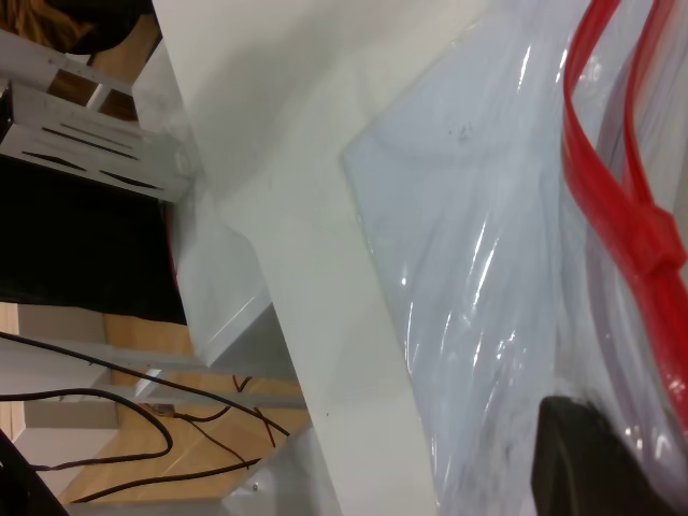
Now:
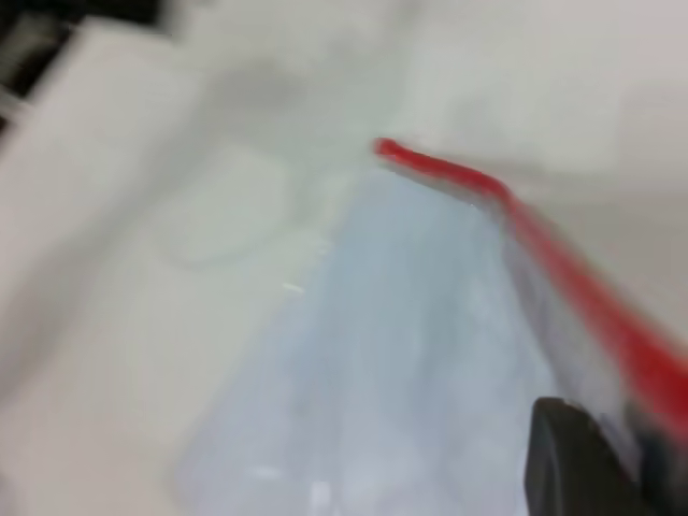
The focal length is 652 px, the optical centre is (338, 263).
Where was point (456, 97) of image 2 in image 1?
out of view
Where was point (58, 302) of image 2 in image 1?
[274, 53]
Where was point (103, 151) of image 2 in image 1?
out of view
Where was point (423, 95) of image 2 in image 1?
out of view
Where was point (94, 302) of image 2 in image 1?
[317, 55]
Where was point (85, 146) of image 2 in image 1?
out of view
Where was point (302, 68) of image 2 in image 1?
out of view
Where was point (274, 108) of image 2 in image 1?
out of view
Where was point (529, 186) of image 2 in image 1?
out of view
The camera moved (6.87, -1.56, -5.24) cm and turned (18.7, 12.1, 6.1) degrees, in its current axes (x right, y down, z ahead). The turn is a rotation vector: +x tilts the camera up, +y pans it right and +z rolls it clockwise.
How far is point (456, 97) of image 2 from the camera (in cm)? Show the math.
Same point in image 1: out of view, so can't triangulate
Estimated depth ≈ 35.1 cm
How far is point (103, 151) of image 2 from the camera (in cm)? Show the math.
Same point in image 1: out of view, so can't triangulate
Estimated depth ≈ 57.8 cm
